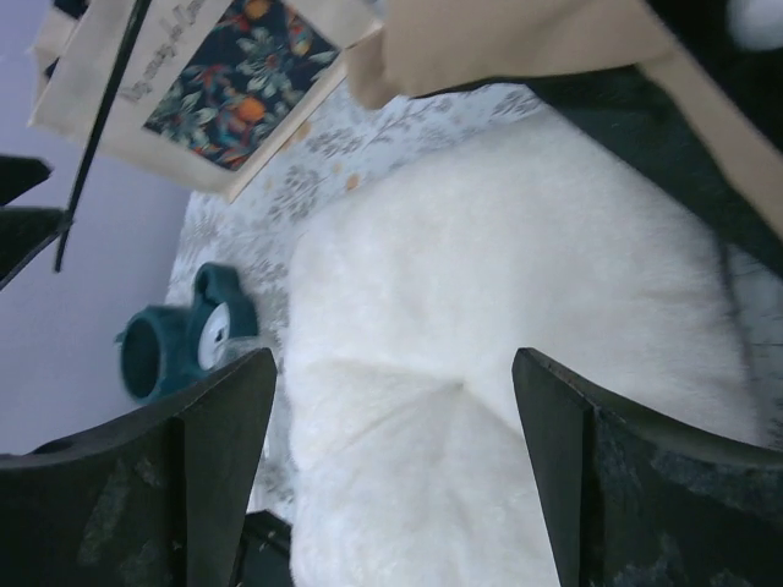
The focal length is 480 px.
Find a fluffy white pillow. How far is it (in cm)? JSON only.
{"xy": [518, 239], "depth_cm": 27.9}
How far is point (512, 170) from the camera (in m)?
0.28
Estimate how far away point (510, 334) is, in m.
0.29
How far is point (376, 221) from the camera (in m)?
0.34
